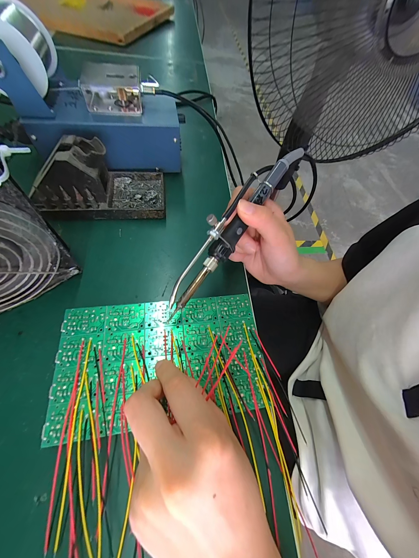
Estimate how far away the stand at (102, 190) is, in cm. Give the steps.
Endpoints: (29, 192), (164, 191)
True span ≈ 16.2 cm
Apparent span = √((164 - 29)² + (192 - 191)²) = 135 px
Focal length ≈ 210 px
Distance = focal length · true span / apparent span = 210 · 16.2 / 135 = 25.2 cm
